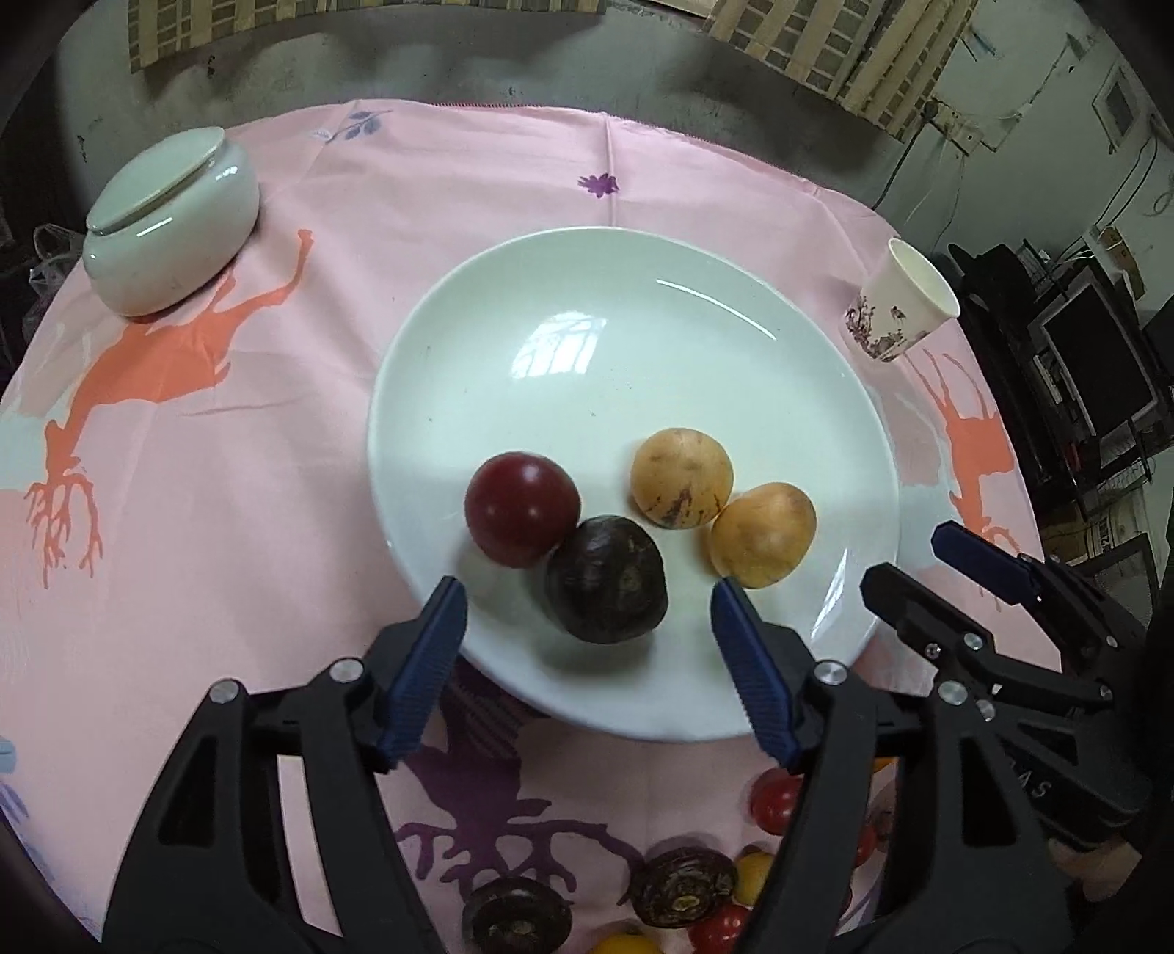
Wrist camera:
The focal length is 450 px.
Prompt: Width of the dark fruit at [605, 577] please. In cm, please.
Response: 4.1 centimeters

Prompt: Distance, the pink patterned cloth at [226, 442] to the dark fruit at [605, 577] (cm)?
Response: 18.0 centimeters

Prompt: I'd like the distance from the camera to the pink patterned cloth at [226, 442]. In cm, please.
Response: 15.9 centimeters

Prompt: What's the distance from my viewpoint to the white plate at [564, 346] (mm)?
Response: 221 millimeters

